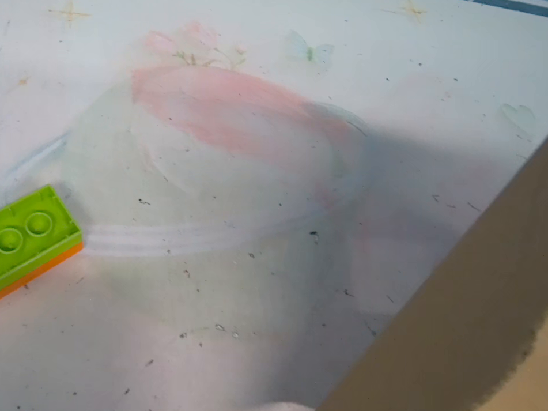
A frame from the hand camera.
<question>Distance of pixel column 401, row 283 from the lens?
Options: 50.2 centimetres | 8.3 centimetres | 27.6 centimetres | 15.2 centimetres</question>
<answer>27.6 centimetres</answer>
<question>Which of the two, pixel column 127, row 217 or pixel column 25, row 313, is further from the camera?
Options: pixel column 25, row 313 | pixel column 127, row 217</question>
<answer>pixel column 127, row 217</answer>
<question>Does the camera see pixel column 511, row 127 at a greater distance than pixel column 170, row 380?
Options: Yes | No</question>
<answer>Yes</answer>
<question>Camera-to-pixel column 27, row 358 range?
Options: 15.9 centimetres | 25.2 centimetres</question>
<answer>15.9 centimetres</answer>
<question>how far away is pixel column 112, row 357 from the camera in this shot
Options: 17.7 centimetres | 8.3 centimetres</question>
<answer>17.7 centimetres</answer>
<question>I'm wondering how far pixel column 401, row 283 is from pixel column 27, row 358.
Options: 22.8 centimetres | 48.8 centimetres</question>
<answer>22.8 centimetres</answer>
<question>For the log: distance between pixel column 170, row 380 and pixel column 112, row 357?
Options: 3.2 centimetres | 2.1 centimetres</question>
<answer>3.2 centimetres</answer>
